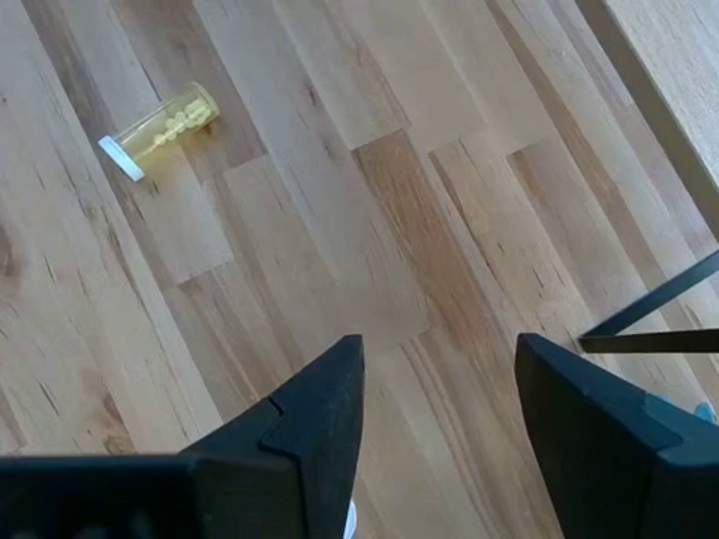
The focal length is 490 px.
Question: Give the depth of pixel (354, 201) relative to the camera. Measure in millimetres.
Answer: 293mm.

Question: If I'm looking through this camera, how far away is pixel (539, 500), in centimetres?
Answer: 27.5cm.

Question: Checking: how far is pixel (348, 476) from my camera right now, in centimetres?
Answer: 8.6cm.

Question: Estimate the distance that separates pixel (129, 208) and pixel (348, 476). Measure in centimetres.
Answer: 24.2cm.

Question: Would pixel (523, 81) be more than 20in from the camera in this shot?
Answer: No.

